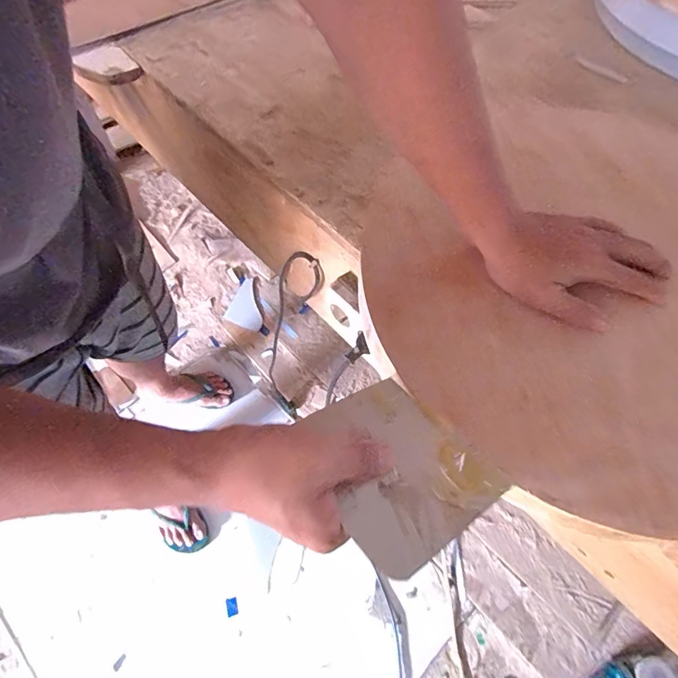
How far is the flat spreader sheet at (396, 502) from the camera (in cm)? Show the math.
Endpoints: (336, 402), (455, 538)
True span ≈ 13.1 cm
Apparent span = √((455 - 336)² + (538 - 402)²) = 181 px
Focal length ≈ 430 px
Distance from the camera = focal length · true span / apparent span = 430 · 13.1 / 181 = 31.1 cm
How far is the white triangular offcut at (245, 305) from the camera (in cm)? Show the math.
Endpoints: (248, 278), (248, 330)
True span ≈ 16.4 cm
Apparent span = 330 - 278 = 52 px
Distance from the camera = focal length · true span / apparent span = 430 · 16.4 / 52 = 135.6 cm
